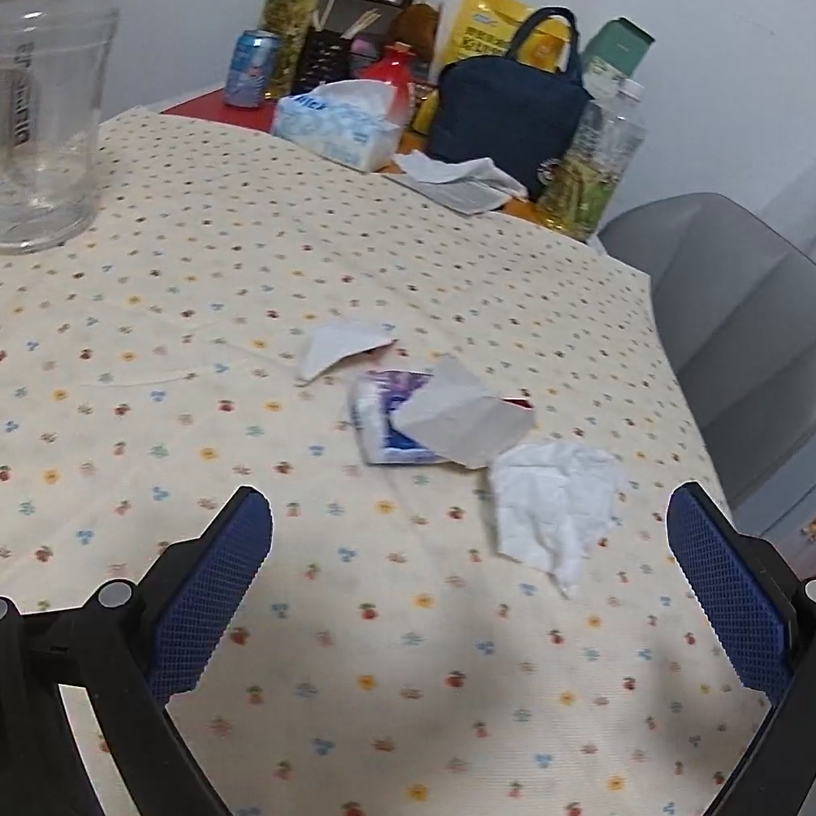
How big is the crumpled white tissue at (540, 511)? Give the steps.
Real size: about 6.9 cm
Opposite edges: (512, 559), (583, 443)
Apparent size = sqrt((583 - 512)^2 + (559 - 443)^2) = 136 px
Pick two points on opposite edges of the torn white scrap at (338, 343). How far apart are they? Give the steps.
Real size: about 5.2 cm
Opposite edges: (298, 362), (375, 326)
Apparent size = sqrt((375 - 298)^2 + (362 - 326)^2) = 85 px
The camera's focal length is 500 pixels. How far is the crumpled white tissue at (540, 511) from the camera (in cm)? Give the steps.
Distance = focal length * real size / apparent size = 500 * 6.9 / 136 = 25.4 cm
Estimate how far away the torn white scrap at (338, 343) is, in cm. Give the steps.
Distance = focal length * real size / apparent size = 500 * 5.2 / 85 = 30.6 cm
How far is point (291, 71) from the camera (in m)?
0.687
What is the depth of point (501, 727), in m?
0.160
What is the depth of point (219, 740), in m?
0.117
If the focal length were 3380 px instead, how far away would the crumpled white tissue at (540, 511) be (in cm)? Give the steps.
Distance = focal length * real size / apparent size = 3380 * 6.9 / 136 = 171.5 cm
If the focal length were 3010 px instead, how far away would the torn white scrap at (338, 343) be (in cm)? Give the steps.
Distance = focal length * real size / apparent size = 3010 * 5.2 / 85 = 184.1 cm
